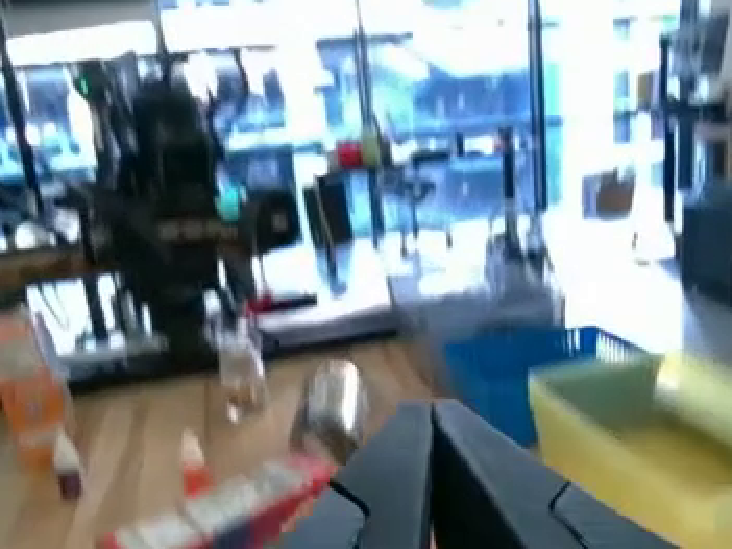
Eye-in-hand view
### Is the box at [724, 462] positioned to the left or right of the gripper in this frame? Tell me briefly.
My answer: right.

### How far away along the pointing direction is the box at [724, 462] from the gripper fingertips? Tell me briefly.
The box at [724, 462]: 30.9 centimetres.

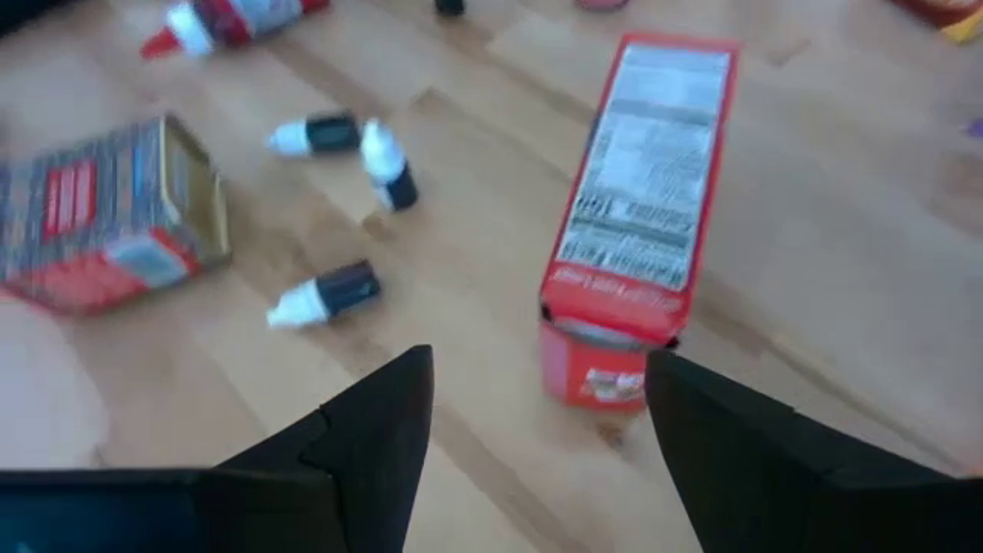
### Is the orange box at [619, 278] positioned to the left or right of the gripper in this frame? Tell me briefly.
My answer: right.

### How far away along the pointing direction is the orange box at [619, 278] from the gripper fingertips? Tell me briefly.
The orange box at [619, 278]: 3.2 centimetres.

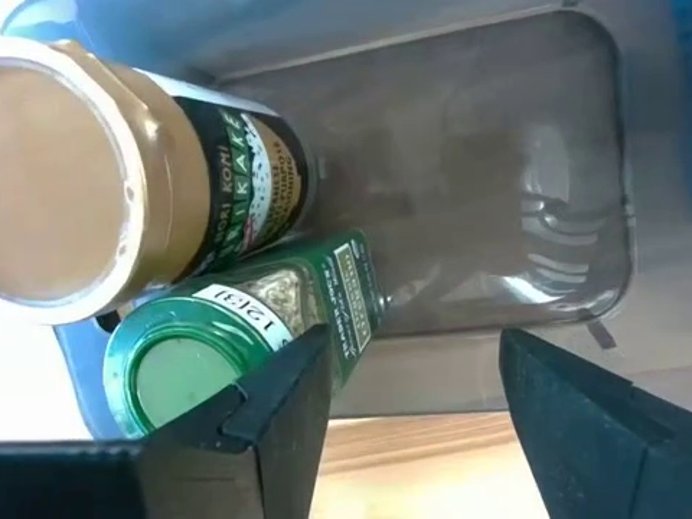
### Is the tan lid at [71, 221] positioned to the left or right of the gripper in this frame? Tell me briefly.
My answer: left.

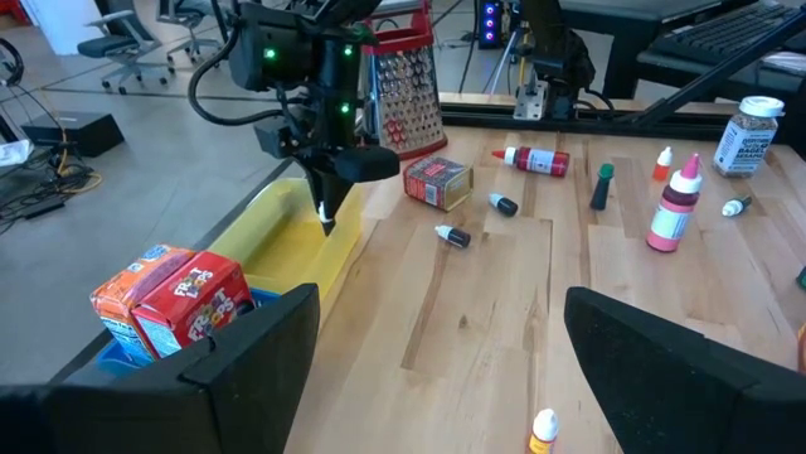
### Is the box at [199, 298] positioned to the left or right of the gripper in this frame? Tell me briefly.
My answer: left.

